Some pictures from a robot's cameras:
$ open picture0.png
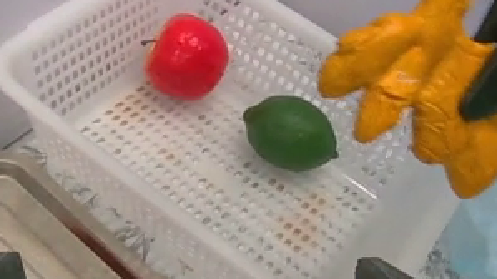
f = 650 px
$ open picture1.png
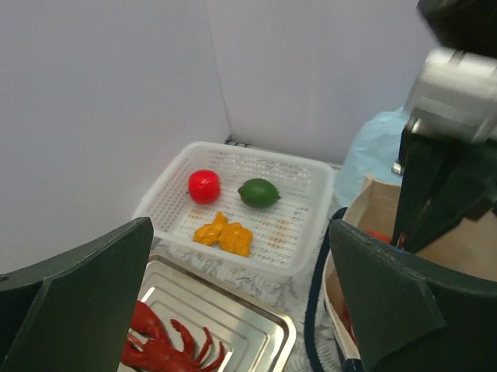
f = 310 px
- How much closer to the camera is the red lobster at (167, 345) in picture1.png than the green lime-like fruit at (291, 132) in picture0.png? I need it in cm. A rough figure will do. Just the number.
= 10
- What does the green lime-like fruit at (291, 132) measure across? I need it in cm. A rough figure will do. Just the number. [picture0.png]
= 8
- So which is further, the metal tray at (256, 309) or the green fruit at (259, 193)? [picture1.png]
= green fruit
